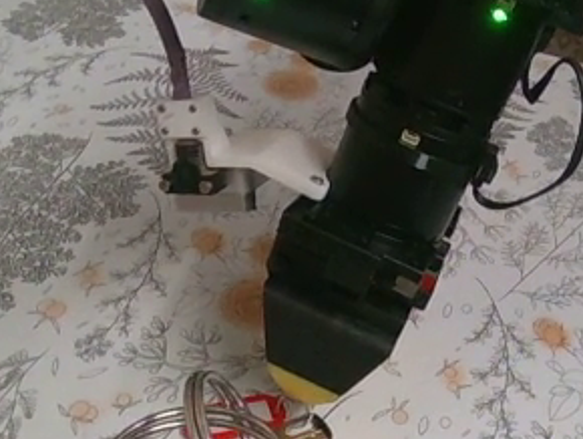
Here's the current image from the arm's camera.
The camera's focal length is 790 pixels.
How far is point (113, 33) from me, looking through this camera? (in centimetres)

63.4 centimetres

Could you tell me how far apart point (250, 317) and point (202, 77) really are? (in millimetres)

236 millimetres

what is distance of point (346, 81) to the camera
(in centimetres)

60.1 centimetres

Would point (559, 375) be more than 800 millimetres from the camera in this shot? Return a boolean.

False

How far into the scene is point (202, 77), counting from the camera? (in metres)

0.595 metres

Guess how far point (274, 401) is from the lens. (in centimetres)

37.8 centimetres

